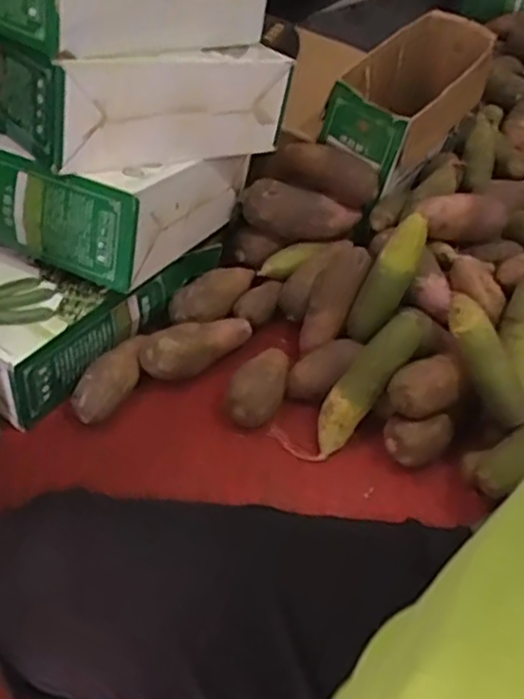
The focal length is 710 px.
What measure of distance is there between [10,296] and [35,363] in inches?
4.32

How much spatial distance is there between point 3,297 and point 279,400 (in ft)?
1.264

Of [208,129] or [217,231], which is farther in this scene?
[217,231]

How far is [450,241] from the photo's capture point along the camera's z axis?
3.500 feet

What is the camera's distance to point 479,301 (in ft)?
3.148

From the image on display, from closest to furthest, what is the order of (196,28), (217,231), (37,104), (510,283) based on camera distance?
(37,104) → (196,28) → (510,283) → (217,231)

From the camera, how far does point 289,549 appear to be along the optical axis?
47.7cm

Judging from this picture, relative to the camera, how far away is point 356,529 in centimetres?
49.8

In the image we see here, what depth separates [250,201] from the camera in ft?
3.585

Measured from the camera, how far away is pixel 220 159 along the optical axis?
1.006 meters

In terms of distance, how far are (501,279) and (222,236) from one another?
447 millimetres

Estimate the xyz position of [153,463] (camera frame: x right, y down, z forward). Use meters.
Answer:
(-0.152, 0.159, 1.010)

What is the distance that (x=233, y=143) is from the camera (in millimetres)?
1004

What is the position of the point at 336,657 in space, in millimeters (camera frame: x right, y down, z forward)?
(46, 187, 446)

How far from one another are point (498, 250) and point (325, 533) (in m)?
0.731

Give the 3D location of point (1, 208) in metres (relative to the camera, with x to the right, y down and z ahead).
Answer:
(-0.337, -0.183, 0.909)

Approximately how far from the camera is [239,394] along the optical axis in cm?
91.9

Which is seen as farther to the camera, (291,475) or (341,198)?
(341,198)

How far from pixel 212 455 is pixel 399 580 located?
57.7 cm

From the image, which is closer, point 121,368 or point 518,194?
point 121,368

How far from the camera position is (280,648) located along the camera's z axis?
1.462ft

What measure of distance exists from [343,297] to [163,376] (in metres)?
0.274

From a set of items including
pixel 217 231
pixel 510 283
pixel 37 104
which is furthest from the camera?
pixel 217 231
